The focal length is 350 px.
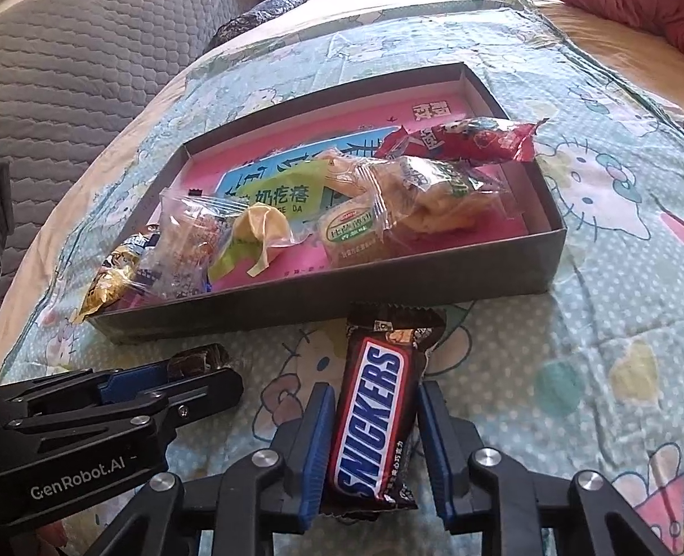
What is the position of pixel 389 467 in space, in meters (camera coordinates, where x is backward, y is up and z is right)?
(-0.097, -0.060, 0.014)

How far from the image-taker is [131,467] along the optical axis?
0.076m

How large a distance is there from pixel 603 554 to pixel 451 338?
113 millimetres

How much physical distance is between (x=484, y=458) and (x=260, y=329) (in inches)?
5.43

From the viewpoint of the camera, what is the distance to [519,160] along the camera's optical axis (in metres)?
0.137

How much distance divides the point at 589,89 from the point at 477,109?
0.498 feet

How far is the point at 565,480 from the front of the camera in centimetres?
6.0

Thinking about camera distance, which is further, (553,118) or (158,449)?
(553,118)

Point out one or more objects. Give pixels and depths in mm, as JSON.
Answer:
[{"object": "Snickers", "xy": [374, 417], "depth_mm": 107}]

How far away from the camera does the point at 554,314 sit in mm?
131

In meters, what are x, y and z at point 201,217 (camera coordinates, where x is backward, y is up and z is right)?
(-0.182, 0.035, -0.080)

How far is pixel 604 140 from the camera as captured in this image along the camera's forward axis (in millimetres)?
196

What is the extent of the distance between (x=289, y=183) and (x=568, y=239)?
0.546 ft

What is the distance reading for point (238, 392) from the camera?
0.154 m

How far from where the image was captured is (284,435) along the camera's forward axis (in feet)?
0.290

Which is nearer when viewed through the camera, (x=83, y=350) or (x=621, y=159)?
(x=621, y=159)

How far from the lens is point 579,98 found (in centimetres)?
23.6

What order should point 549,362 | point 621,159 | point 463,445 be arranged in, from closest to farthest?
1. point 463,445
2. point 549,362
3. point 621,159
